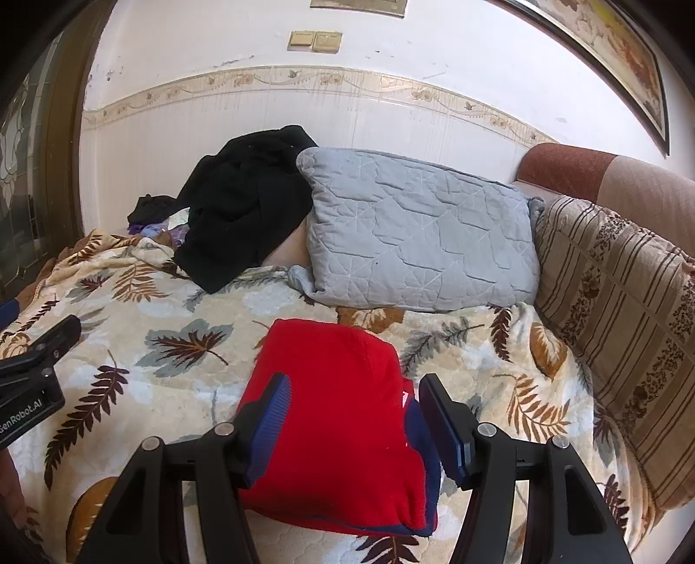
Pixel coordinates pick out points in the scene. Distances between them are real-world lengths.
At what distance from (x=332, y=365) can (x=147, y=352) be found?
28.5 cm

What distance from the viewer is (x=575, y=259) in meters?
0.437

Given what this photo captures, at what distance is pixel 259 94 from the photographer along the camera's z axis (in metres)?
0.633

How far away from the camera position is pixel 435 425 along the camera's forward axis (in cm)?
9.0

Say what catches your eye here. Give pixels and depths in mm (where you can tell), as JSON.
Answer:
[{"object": "folded red garment", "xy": [343, 417], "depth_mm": 244}, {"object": "grey quilted pillow", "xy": [417, 234], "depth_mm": 502}, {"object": "striped brown cushion", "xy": [617, 313]}, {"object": "leaf-patterned blanket", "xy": [183, 347], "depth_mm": 340}]

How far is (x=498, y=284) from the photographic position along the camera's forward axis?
0.520 m

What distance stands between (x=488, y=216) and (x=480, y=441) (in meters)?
0.613

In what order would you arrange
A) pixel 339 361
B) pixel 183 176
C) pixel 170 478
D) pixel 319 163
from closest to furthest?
1. pixel 170 478
2. pixel 339 361
3. pixel 319 163
4. pixel 183 176

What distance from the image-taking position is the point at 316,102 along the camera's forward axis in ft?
2.192

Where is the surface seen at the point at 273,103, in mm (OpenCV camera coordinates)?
(-259, -661, 659)

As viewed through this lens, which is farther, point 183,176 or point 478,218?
point 183,176

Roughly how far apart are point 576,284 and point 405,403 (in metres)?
0.499

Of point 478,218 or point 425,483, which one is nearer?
point 425,483

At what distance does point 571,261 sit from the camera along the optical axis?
17.74 inches

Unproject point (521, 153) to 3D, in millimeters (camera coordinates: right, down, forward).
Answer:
(644, -581, 739)

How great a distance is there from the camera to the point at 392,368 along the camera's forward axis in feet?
1.022

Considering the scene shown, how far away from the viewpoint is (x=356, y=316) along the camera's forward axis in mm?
471

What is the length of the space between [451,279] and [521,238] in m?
0.266
